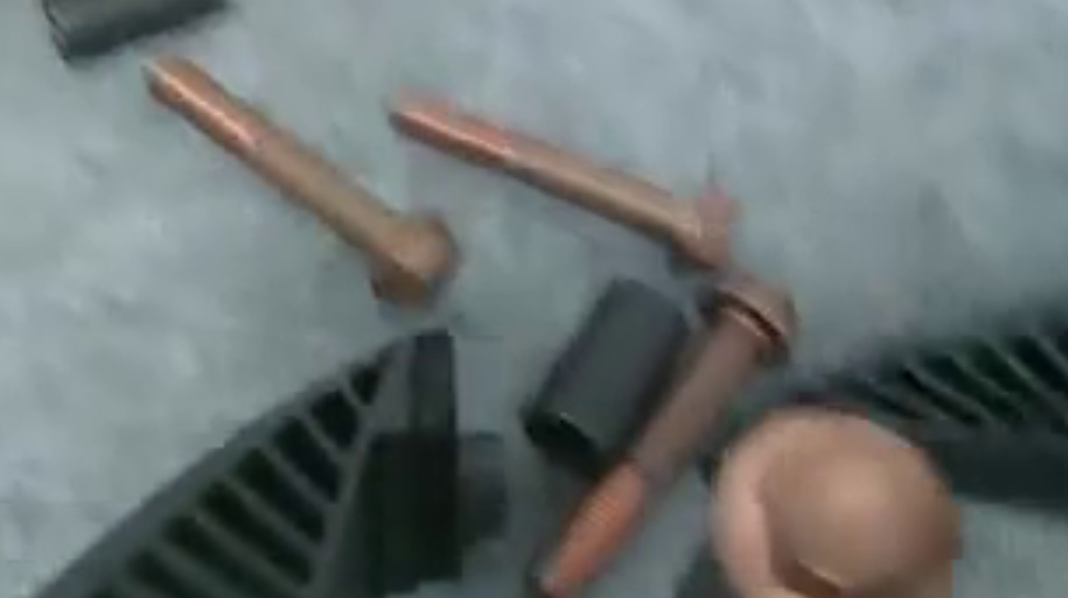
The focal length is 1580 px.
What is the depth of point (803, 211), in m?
0.34
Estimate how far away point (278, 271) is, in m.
0.31
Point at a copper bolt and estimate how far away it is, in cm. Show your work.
Pixel: (831, 536)
Edges: (708, 523), (958, 551)
Span in pixels = sqrt((958 - 708)**2 + (551 - 523)**2) = 252 px
True span ~ 2.1 cm
Distance = focal length * true span / span in pixels = 1580 * 2.1 / 252 = 13.2 cm
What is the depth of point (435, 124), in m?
0.33
